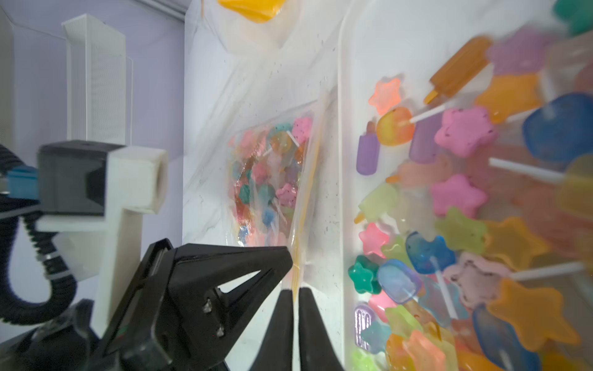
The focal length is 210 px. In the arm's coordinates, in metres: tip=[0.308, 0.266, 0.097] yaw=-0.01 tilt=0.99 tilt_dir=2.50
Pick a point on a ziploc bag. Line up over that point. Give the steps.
Ziploc bag: at (275, 150)
Spot straight below the gripper: (371, 268)
Gap right in the image ≈ -0.118 m
Gap up in the image ≈ 0.090 m
Image right, in the arm's axes = (cos(yaw), sin(yaw)) = (cos(-0.01), sin(-0.01)) = (1.000, -0.010)
Image up, in the arm's axes = (-sin(yaw), cos(yaw)) = (0.010, 1.000)
Move = gap right * image right + gap up * image up = -0.118 * (1.000, -0.010) + 0.090 * (0.010, 1.000) = (-0.117, 0.091) m
Goal = tip + move = (0.308, 0.266) + (-0.117, 0.091) = (0.191, 0.357) m
Distance to move = sqrt((-0.117)^2 + 0.091^2) = 0.148 m
Lined up to begin with (within 0.02 m)? 0.148 >= 0.02, so no
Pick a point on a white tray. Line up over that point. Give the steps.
White tray: at (400, 39)
Spot straight below the gripper: (371, 268)
Gap right in the image ≈ 0.018 m
Gap up in the image ≈ 0.138 m
Image right, in the arm's axes = (cos(yaw), sin(yaw)) = (cos(-0.01), sin(-0.01)) = (1.000, -0.010)
Image up, in the arm's axes = (-sin(yaw), cos(yaw)) = (0.010, 1.000)
Move = gap right * image right + gap up * image up = 0.018 * (1.000, -0.010) + 0.138 * (0.010, 1.000) = (0.019, 0.138) m
Goal = tip + move = (0.308, 0.266) + (0.019, 0.138) = (0.327, 0.404) m
Distance to move = sqrt(0.019^2 + 0.138^2) = 0.139 m
Lined up to begin with (within 0.02 m)? 0.139 >= 0.02, so no
